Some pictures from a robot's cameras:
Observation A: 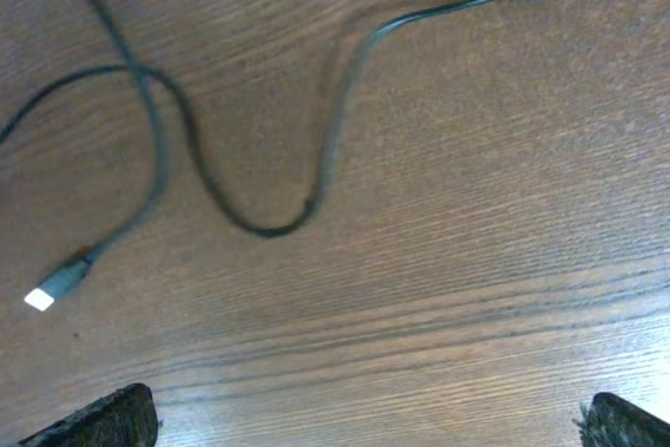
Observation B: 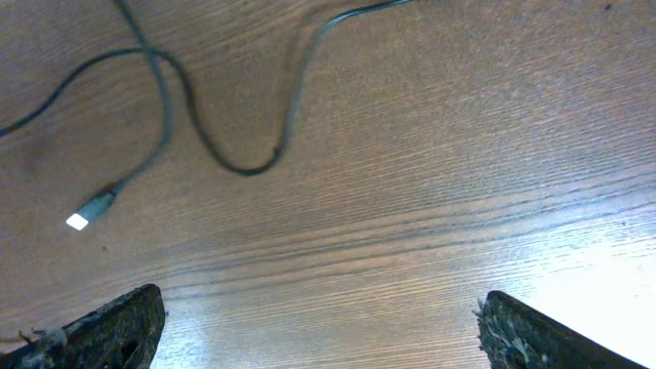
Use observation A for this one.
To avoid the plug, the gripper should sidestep right.
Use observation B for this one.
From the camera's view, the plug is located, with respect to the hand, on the left.
